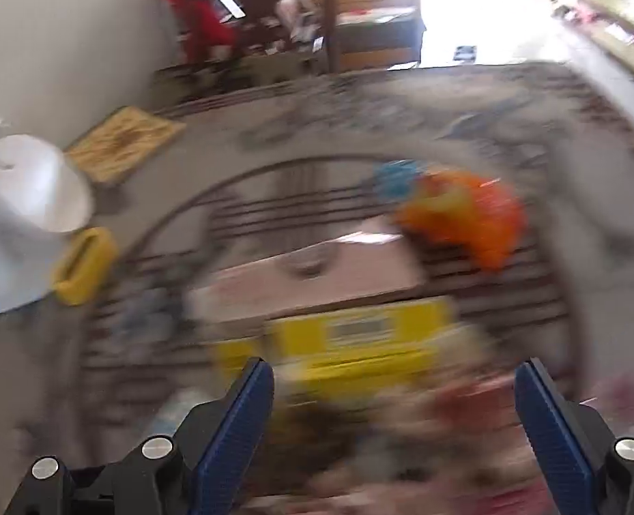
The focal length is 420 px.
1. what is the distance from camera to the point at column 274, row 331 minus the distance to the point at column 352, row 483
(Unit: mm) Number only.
98
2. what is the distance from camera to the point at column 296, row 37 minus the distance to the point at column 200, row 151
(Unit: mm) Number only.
415
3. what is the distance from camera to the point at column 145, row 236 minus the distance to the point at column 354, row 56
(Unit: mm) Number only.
-1575
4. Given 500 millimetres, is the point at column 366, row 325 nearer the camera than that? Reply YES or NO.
YES
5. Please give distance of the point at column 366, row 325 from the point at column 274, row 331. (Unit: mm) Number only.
66
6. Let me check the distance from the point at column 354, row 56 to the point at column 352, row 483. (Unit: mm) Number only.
2170
